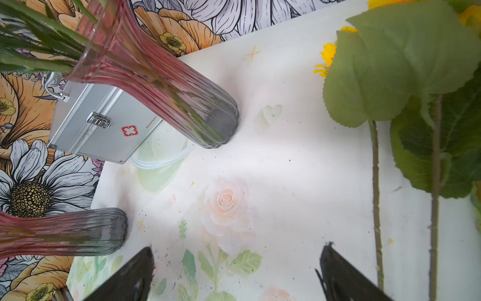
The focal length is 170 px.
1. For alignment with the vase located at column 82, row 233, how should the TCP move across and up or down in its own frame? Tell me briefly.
You'd move 32.8 cm left and 20.7 cm down.
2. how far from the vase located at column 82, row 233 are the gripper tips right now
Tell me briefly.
roughly 43.1 cm
